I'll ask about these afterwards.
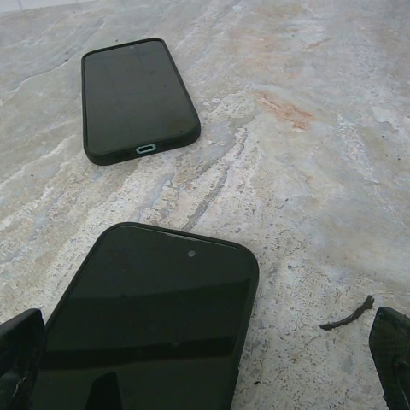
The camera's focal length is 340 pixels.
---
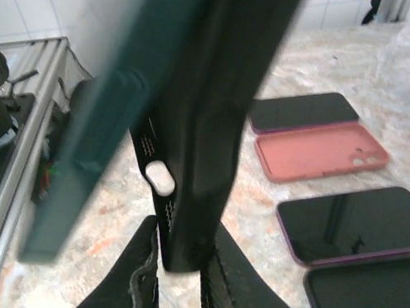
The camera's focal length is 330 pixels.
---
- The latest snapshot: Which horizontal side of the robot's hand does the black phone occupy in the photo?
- Right.
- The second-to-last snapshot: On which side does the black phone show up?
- Left.
